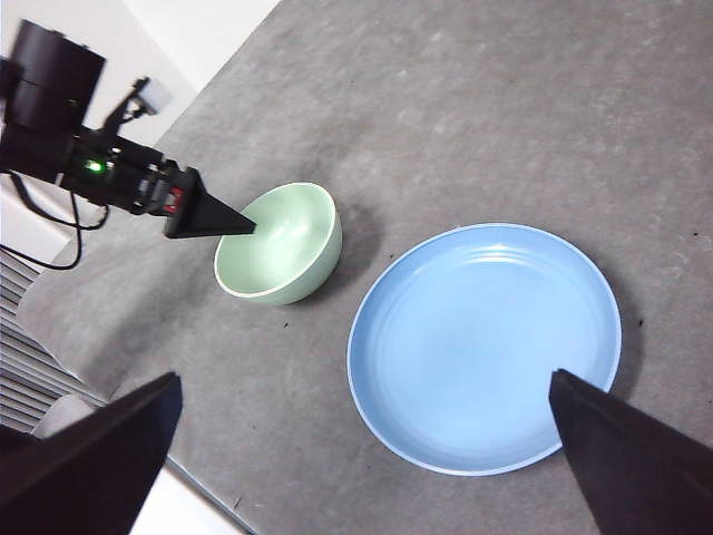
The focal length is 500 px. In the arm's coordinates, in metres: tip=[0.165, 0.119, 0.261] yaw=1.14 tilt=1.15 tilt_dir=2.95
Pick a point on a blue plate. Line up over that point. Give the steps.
Blue plate: pixel (484, 348)
Going straight down, the gripper lands: below the image
Offset right in the image ~ -0.018 m
Offset up in the image ~ 0.144 m
Image right, in the arm's axes = (cos(yaw), sin(yaw)) = (cos(1.14), sin(1.14)) = (0.418, 0.909)
Image up, in the arm's axes = (-sin(yaw), cos(yaw)) = (-0.909, 0.418)
Move = offset right * image right + offset up * image up = -0.018 * (0.418, 0.909) + 0.144 * (-0.909, 0.418) = (-0.138, 0.044) m
New position = tip + move = (0.165, 0.119) + (-0.138, 0.044) = (0.027, 0.163) m
Distance to move = sqrt((-0.138)**2 + 0.044**2) = 0.145 m
Lined up already (within 0.02 m)? 0.145 >= 0.02, so no
